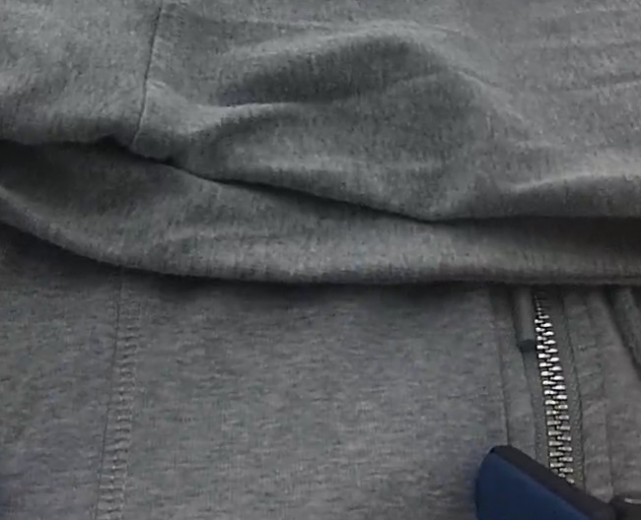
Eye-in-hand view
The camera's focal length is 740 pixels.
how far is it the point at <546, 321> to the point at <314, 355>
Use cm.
Straight line: 5.7 centimeters.

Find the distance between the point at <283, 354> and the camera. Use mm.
Looks like 157 millimeters.

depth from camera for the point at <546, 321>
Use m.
Estimated at 0.170 meters.

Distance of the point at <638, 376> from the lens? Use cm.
The camera is 15.9 centimeters from the point at <638, 376>.

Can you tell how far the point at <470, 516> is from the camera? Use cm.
It's 14.0 centimeters away.

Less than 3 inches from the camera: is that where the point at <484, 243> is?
no

